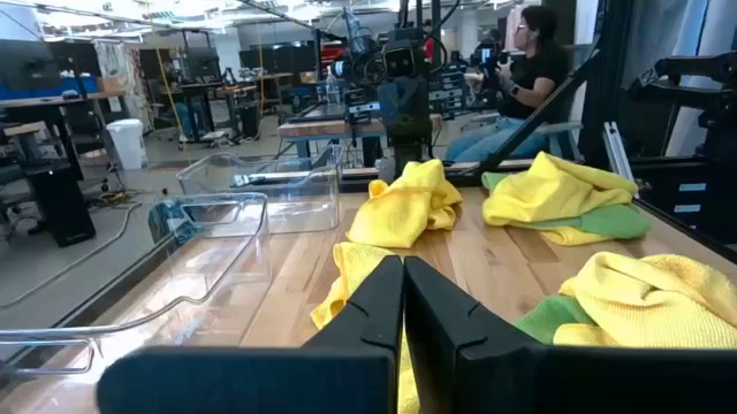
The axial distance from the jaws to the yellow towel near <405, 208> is 0.420 m.
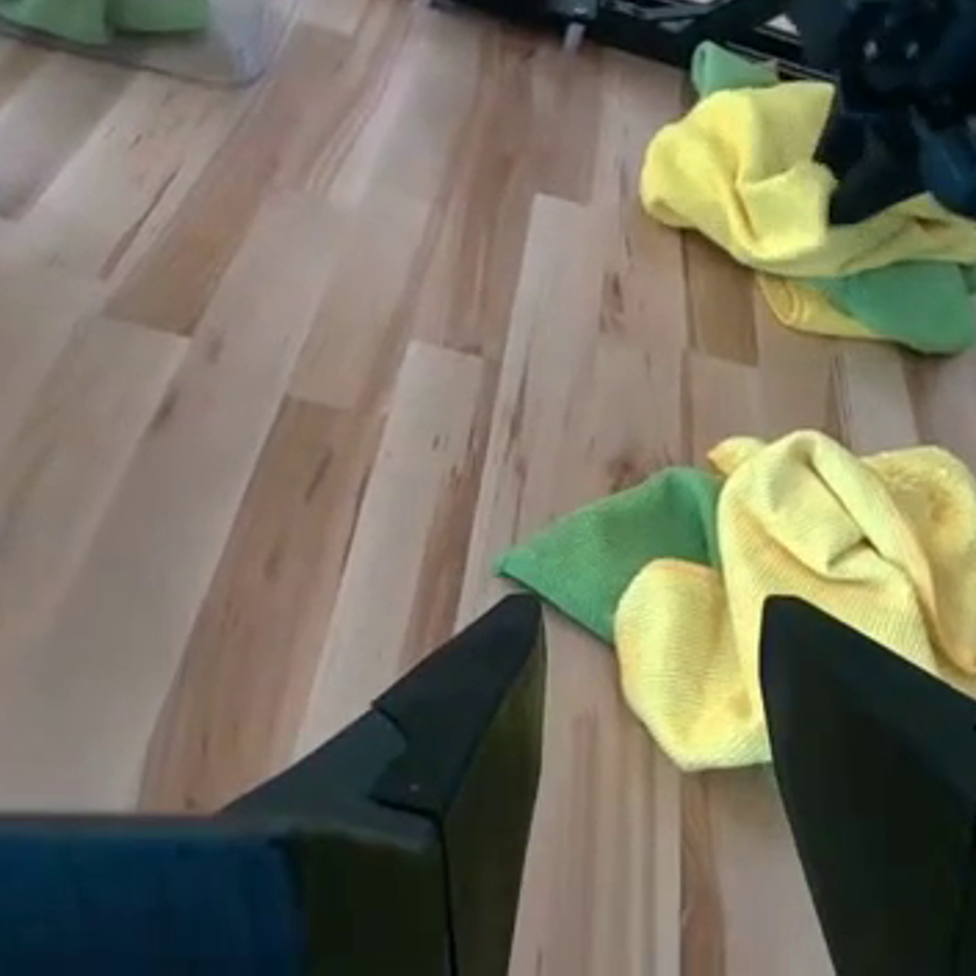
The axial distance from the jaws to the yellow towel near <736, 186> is 0.427 m.
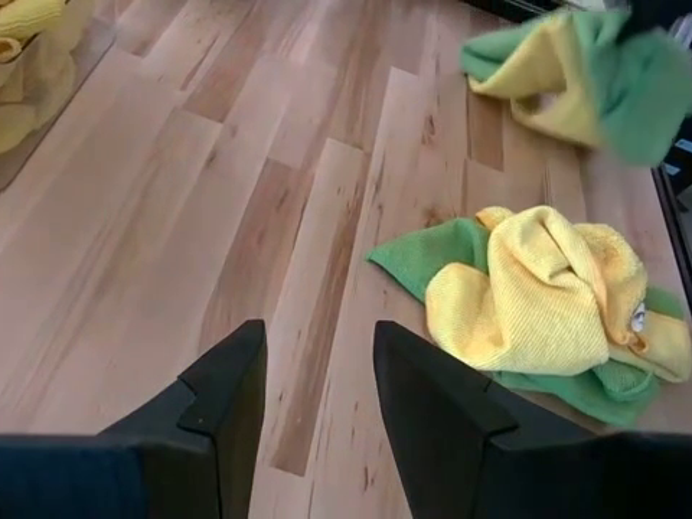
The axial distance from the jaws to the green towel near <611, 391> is 0.167 m.
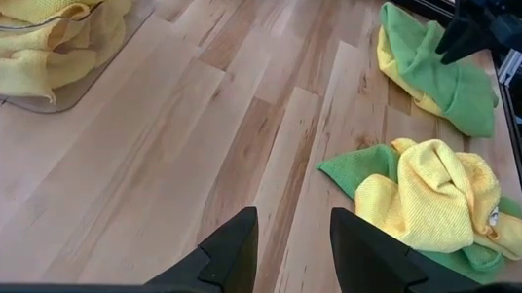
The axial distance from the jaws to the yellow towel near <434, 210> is 0.177 m.
